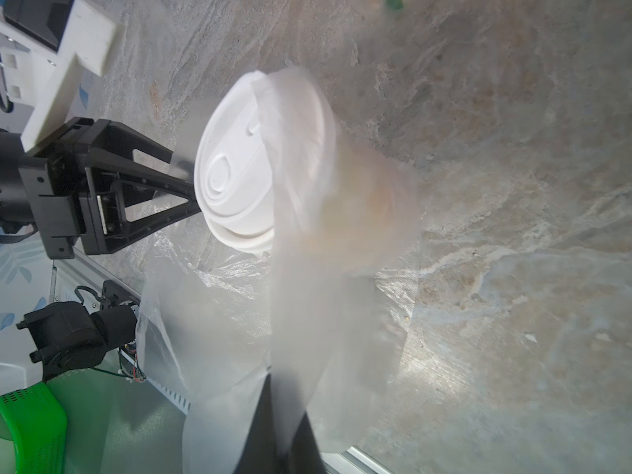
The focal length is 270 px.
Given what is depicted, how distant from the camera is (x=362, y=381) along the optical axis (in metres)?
0.303

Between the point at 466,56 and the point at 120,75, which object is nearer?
the point at 466,56

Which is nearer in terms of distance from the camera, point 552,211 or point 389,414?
point 552,211

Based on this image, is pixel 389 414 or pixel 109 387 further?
pixel 109 387

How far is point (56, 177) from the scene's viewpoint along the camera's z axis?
14.3cm

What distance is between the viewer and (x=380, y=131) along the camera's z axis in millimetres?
284

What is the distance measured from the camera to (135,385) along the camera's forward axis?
1.478ft

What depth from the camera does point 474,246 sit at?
0.858 ft

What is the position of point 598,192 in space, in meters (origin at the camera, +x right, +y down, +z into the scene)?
(0.216, -0.032, 0.233)

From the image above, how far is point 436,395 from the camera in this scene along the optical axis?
27.9 cm

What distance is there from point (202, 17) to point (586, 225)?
0.477m

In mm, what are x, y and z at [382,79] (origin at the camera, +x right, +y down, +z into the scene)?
(66, -150, 281)

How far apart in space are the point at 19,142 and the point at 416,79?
1.054 feet

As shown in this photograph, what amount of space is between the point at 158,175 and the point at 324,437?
326mm

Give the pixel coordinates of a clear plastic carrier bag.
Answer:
[313, 307]

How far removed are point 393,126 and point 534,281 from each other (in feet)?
0.587

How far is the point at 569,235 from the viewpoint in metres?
0.239

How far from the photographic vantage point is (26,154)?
134 mm
